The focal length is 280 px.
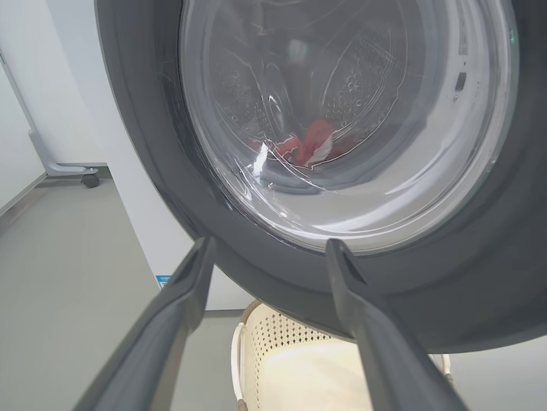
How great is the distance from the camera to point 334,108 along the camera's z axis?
1.331 feet

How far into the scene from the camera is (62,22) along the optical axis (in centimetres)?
27.3

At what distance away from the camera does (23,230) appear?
829 millimetres

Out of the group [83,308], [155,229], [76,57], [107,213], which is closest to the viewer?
[76,57]

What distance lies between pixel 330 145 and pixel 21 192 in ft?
3.41

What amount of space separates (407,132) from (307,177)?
145 millimetres

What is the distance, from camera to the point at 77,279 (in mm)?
673

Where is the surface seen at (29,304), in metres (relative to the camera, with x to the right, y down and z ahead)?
(-0.557, 0.226, 0.622)

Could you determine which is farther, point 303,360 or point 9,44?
point 9,44

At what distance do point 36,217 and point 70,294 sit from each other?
40.7 cm

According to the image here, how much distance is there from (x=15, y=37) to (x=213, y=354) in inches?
39.98

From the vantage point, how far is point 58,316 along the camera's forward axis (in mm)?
594

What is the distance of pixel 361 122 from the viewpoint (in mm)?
402

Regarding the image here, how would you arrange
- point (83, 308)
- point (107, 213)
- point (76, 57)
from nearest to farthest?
point (76, 57)
point (83, 308)
point (107, 213)

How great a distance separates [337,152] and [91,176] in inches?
37.34

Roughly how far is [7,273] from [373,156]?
0.91 m

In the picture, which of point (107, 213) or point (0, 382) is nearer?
point (0, 382)

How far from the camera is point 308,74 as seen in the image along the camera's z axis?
37.9 cm

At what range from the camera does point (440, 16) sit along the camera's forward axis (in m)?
0.29

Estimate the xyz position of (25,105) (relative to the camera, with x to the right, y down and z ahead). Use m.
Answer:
(-0.804, -0.325, 0.871)

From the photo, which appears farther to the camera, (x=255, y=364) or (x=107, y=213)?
(x=107, y=213)

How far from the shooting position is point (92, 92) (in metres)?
0.32

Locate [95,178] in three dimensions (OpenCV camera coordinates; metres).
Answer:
(-0.649, -0.096, 1.008)
